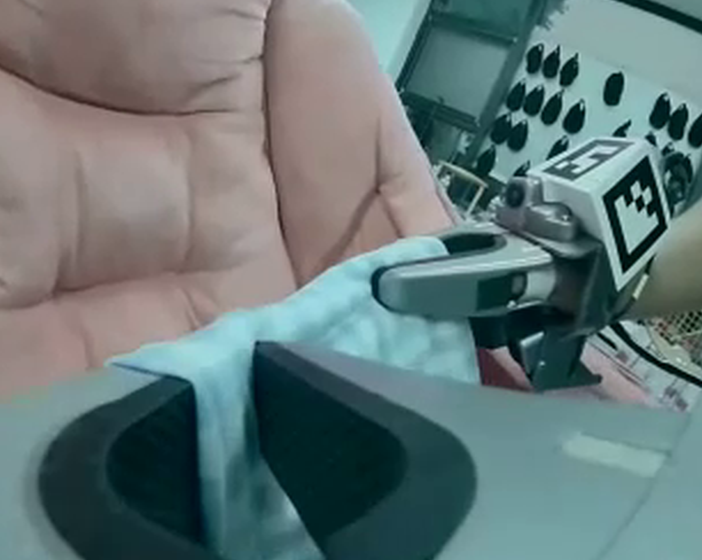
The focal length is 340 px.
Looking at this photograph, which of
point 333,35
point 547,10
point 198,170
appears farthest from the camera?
point 547,10

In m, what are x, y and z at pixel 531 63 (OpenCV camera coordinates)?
(1.647, -1.670, 2.571)

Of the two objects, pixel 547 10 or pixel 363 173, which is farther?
pixel 547 10

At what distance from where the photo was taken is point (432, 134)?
3099 millimetres

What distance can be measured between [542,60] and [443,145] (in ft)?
3.705

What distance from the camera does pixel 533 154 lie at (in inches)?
109.72

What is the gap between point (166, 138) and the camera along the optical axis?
0.996 feet

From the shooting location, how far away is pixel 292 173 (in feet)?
1.441

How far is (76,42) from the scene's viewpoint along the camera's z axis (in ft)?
0.562

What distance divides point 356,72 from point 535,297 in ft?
1.232

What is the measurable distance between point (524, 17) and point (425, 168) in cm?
321.7

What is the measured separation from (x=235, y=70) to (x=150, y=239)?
0.230 metres

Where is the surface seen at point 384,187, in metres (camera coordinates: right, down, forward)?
(0.045, -0.115, 0.442)

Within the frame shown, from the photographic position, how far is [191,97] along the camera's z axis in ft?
0.996

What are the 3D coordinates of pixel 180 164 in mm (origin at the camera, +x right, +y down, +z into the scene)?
(-179, -119, 323)

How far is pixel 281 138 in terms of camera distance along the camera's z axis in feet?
1.413

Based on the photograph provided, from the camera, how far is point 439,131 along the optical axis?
3066 mm

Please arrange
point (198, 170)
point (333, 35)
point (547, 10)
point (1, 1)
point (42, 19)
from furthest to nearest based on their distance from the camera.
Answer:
point (547, 10) > point (333, 35) > point (198, 170) > point (42, 19) > point (1, 1)

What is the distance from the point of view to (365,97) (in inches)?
16.78

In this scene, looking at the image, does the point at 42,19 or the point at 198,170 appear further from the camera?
the point at 198,170

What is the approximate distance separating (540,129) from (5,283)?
10.975 ft

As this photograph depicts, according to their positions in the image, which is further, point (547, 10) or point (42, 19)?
point (547, 10)

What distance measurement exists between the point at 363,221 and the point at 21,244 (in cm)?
38.1
